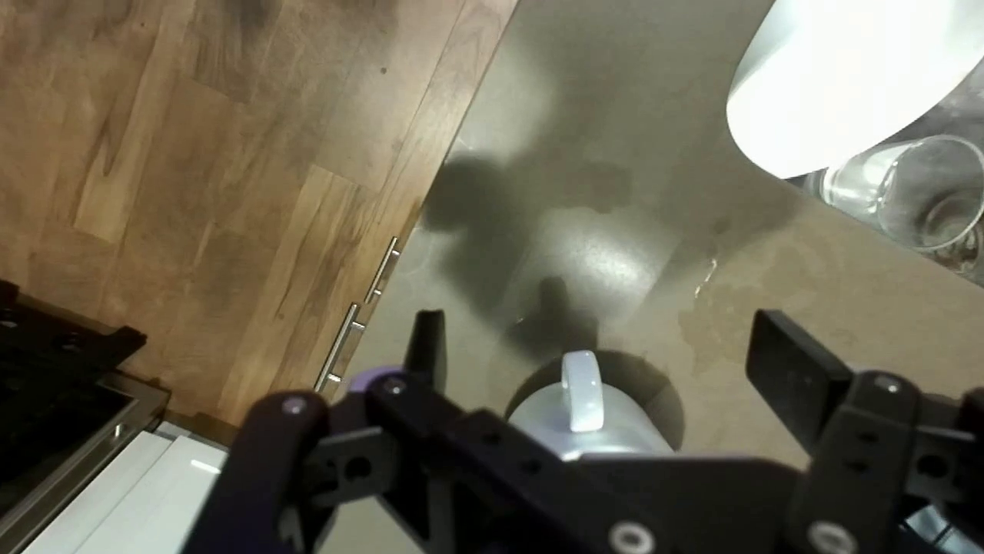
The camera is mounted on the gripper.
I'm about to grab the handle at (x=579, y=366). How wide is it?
1.5 cm
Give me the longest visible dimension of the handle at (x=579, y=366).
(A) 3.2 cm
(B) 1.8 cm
(A)
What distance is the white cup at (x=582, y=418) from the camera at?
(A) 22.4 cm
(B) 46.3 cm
(A)
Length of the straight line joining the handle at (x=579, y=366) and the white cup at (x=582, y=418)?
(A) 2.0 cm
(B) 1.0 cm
(A)
